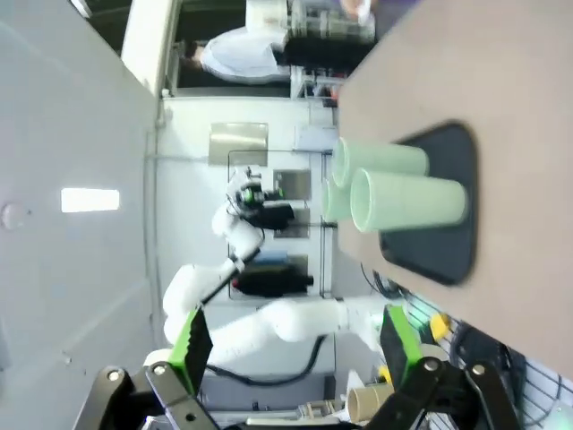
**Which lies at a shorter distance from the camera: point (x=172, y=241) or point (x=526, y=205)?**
point (x=526, y=205)

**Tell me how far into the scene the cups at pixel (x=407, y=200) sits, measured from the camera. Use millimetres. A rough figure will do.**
413

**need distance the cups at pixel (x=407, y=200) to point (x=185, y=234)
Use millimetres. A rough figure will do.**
4069

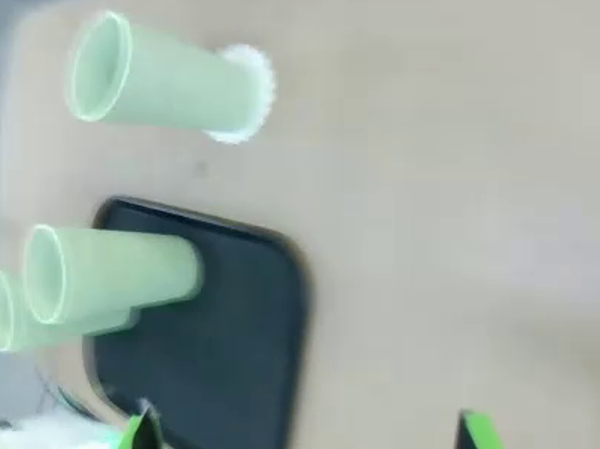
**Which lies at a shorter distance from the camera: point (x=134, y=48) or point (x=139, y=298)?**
point (x=134, y=48)

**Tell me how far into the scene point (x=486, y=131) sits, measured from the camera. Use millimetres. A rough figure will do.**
369

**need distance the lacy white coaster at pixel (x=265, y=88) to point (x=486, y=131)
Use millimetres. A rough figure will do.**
214

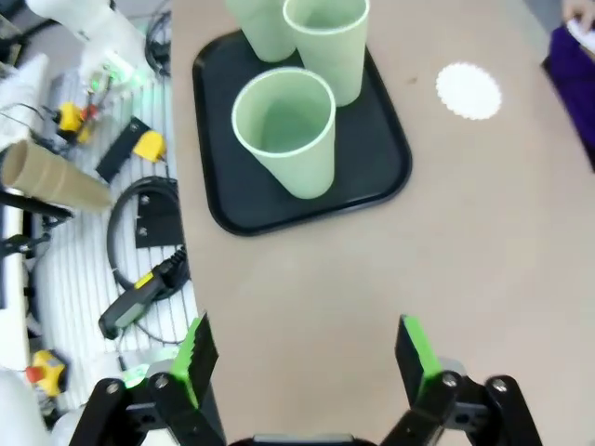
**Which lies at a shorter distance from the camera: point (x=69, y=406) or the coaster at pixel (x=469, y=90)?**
coaster at pixel (x=469, y=90)

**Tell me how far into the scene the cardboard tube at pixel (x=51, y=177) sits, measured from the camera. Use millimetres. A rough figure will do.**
464

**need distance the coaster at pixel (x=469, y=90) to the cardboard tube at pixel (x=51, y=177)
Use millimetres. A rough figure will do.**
678

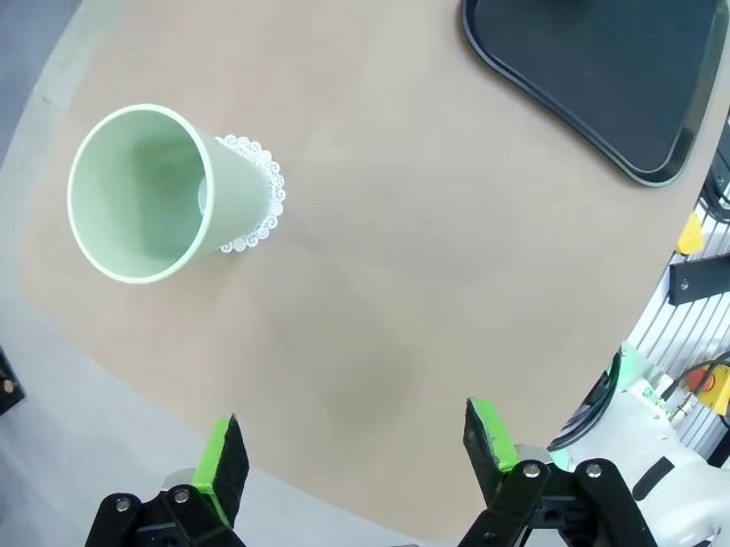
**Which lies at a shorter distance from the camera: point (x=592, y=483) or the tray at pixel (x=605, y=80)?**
point (x=592, y=483)

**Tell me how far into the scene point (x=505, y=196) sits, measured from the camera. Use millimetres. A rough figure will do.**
331

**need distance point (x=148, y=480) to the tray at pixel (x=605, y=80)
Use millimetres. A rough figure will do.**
1385

